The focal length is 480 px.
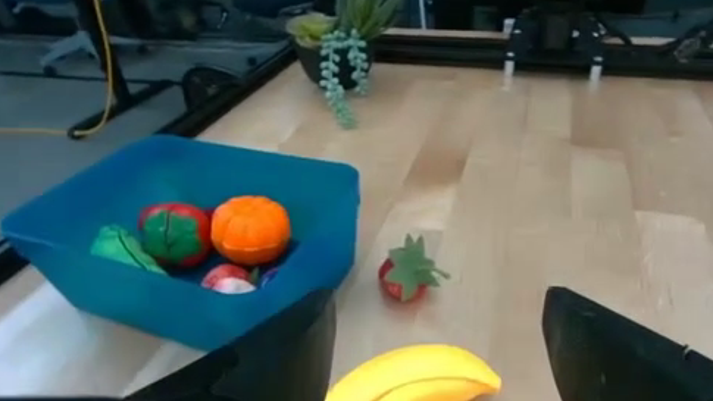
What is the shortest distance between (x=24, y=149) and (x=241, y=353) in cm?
293.8

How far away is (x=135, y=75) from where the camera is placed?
10.986ft

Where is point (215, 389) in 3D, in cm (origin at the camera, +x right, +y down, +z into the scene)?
(-1.9, 2.5, 6.4)

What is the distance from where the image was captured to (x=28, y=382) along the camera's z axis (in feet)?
0.89

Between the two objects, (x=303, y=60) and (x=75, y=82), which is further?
(x=75, y=82)

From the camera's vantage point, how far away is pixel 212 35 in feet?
12.03

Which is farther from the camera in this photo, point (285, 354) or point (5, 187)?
point (5, 187)

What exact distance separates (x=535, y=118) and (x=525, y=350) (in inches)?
12.33

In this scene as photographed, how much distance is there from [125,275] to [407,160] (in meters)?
0.26

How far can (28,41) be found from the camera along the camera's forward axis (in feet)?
12.66

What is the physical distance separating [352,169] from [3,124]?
3.17m

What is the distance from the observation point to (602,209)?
1.165 feet

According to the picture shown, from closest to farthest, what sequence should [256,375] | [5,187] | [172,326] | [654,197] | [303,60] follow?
[256,375] → [172,326] → [654,197] → [303,60] → [5,187]

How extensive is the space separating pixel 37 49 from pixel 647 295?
14.925 ft

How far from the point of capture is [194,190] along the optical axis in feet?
1.27

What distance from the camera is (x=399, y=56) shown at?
67.8cm

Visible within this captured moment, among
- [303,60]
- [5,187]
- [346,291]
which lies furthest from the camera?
[5,187]

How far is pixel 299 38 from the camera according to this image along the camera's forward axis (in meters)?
0.58

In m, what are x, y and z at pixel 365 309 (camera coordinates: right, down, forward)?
(0.006, 0.068, 0.293)

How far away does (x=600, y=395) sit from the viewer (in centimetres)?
7.4

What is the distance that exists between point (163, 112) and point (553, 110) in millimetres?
2639

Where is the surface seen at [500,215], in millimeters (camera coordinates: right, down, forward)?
(112, 11, 361)

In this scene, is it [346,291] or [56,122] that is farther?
[56,122]
